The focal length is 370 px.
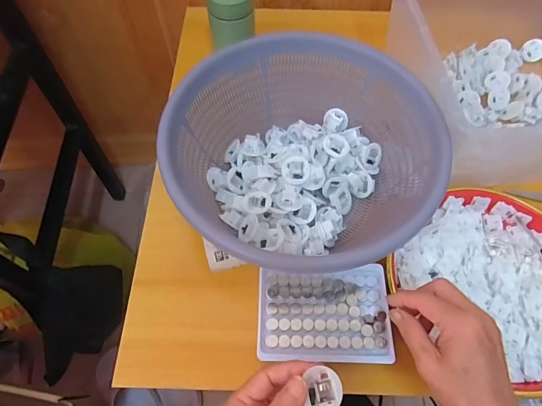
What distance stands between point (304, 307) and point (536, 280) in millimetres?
251

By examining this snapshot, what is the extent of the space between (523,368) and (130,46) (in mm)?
791

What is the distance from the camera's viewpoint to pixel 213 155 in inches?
18.54

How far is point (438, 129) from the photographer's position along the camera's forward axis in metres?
0.38

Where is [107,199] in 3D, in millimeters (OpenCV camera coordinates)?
(-464, -9, 1041)

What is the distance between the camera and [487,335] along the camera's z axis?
281 millimetres

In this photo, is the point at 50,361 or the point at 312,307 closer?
the point at 312,307

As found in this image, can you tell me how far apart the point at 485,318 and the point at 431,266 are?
12.8 cm

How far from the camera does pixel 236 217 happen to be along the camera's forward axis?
16.43 inches

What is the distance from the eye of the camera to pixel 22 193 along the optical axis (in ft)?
3.30

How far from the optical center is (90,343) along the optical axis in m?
0.68

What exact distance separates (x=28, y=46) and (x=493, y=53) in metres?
0.73

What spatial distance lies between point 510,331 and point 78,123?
798 millimetres

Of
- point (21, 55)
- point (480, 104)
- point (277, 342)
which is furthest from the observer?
point (21, 55)

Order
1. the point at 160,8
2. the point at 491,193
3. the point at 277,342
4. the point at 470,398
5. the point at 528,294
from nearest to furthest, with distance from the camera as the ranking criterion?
the point at 470,398 → the point at 277,342 → the point at 528,294 → the point at 491,193 → the point at 160,8

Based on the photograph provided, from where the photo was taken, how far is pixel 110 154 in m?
0.99

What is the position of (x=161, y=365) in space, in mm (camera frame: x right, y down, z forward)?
(-111, 164, 373)

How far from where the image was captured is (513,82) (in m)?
0.54

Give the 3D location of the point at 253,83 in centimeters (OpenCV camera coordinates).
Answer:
(-2.2, -15.5, 47.8)

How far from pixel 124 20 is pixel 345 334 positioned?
0.65 m

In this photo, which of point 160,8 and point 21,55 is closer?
point 21,55

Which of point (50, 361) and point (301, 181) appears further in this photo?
point (50, 361)

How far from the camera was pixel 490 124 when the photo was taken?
512mm
